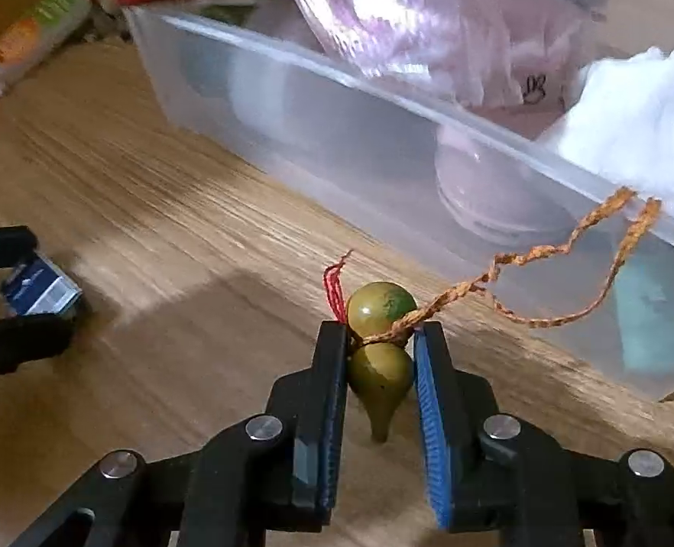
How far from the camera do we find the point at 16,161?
0.243 meters

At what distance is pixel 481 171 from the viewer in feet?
0.353

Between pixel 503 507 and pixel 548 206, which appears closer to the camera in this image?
pixel 503 507

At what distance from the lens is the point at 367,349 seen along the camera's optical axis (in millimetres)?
114

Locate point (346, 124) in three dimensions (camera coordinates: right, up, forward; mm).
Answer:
(2, 43, 132)

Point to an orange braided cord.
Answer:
(567, 241)

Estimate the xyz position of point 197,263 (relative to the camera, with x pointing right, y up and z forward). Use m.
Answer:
(-0.055, 0.003, 0.182)

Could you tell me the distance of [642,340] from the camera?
11.1 cm

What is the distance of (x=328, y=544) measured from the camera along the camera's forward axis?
12.1 centimetres

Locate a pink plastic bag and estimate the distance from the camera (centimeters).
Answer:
[406, 4], 9.2 centimeters

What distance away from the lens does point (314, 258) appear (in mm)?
177

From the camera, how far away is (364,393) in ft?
0.370

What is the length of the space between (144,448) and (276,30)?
0.154m

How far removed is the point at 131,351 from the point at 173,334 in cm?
1.8

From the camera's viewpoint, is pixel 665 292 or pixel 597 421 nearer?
pixel 665 292

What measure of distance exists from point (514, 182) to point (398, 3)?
0.049m

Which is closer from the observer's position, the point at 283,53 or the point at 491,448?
the point at 491,448

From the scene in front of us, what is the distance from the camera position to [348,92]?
0.392 feet

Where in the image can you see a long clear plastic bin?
[353,142]
